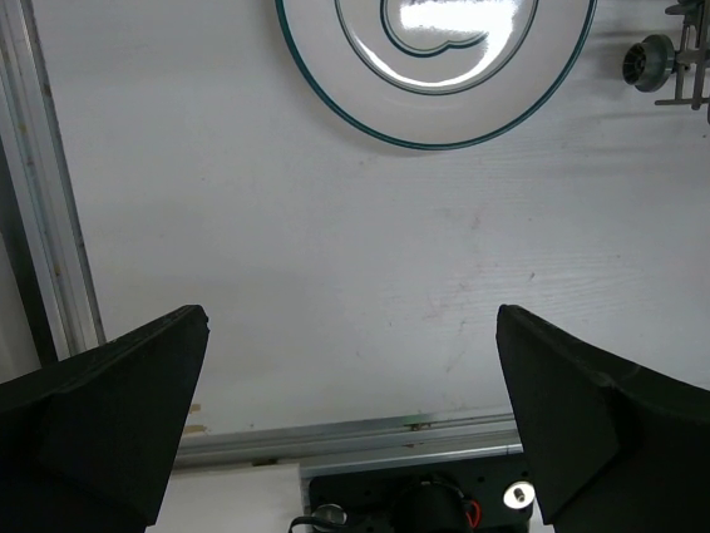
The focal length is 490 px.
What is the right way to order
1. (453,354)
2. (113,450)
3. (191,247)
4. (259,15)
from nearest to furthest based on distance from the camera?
(113,450)
(259,15)
(191,247)
(453,354)

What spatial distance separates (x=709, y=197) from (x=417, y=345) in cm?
25.6

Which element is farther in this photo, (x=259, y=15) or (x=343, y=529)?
(x=343, y=529)

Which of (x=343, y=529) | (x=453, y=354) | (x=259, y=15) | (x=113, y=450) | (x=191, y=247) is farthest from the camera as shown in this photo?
(x=343, y=529)

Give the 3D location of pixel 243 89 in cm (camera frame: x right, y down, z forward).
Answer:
(-7.4, -11.7, 32.6)

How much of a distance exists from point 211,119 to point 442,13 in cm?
16.6

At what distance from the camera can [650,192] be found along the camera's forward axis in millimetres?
368

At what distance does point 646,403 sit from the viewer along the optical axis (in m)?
0.072

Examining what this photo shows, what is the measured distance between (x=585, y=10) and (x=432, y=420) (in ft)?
1.059

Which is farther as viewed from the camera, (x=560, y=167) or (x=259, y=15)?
(x=560, y=167)

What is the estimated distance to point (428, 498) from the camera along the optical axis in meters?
0.396

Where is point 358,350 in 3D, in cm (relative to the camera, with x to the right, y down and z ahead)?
(0.3, 6.6, 38.8)

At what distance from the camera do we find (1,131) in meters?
0.338

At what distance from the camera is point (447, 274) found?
374mm

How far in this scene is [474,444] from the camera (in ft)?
1.386

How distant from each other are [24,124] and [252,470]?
306mm

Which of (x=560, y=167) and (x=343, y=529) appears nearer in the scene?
(x=560, y=167)

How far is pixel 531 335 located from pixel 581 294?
302 millimetres

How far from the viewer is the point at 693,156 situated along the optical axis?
362 millimetres

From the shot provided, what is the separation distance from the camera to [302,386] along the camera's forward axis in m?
0.393

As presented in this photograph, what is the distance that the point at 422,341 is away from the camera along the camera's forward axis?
1.278 feet

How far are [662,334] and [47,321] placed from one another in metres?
0.502

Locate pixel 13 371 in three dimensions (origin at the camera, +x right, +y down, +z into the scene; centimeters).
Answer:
(-27.4, 8.4, 39.7)
